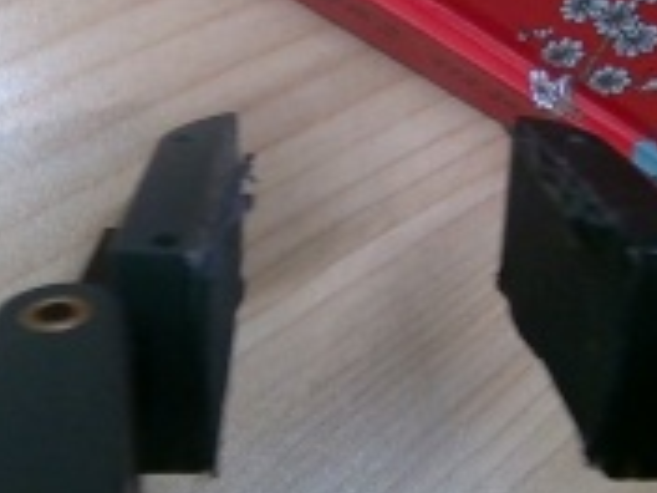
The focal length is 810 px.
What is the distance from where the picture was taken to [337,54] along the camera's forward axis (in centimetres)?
13.0

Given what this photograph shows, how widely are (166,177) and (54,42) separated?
35 millimetres

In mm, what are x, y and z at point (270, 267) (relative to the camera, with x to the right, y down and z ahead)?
(-8, 3, 117)

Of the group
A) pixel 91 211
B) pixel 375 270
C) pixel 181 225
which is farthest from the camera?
pixel 375 270

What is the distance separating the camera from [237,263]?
89 millimetres

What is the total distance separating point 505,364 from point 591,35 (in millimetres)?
55

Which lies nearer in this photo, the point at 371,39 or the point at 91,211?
the point at 91,211

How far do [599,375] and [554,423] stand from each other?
2.63 inches

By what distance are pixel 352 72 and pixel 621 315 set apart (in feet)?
0.23

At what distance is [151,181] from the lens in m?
0.08

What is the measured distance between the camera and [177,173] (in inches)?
3.33

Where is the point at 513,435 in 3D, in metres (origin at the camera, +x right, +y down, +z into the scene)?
(0.030, 0.030, 0.135)

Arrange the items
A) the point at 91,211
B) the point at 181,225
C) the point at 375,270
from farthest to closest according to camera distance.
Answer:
the point at 375,270
the point at 91,211
the point at 181,225

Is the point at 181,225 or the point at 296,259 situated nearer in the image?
the point at 181,225

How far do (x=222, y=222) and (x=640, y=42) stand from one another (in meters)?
0.08

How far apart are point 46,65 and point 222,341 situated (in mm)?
48

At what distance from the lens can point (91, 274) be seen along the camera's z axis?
9.7 cm

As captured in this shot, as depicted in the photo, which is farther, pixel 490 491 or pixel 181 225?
pixel 490 491

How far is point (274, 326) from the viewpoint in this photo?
0.12 m

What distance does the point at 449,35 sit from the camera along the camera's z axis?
0.13 m

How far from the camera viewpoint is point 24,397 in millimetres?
61

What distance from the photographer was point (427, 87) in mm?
139

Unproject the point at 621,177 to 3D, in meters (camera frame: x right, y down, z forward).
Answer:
(0.030, -0.007, 0.085)
